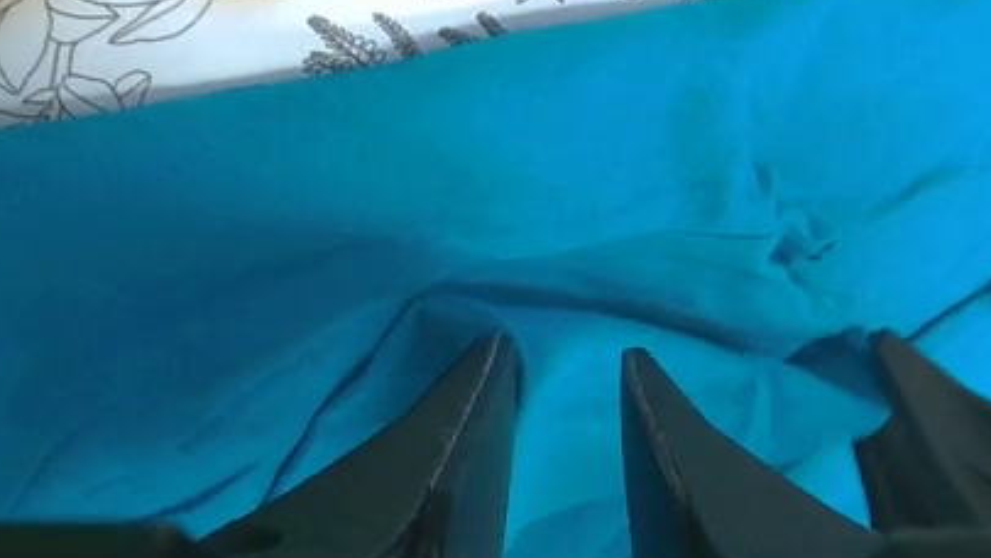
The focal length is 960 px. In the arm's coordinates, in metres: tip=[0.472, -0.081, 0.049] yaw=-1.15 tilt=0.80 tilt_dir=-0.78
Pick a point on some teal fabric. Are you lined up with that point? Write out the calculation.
Teal fabric: pixel (155, 312)
Going straight down, the gripper lands at: (458, 291)
Offset right in the image ≈ -0.047 m
Offset up in the image ≈ 0.020 m (as if seen from straight overhead; perspective puts the point's pixel below the landing spot)
Image right, in the arm's axes = (cos(yaw), sin(yaw)) = (cos(-1.15), sin(-1.15)) = (0.408, -0.913)
Image up, in the arm's axes = (-sin(yaw), cos(yaw)) = (0.913, 0.408)
Move = offset right * image right + offset up * image up = -0.047 * (0.408, -0.913) + 0.020 * (0.913, 0.408) = (-0.001, 0.051) m
Goal = tip + move = (0.472, -0.081) + (-0.001, 0.051) = (0.471, -0.030) m
Length of the move = sqrt((-0.001)^2 + 0.051^2) = 0.051 m
Lined up (within 0.02 m)? 0.051 >= 0.02, so no
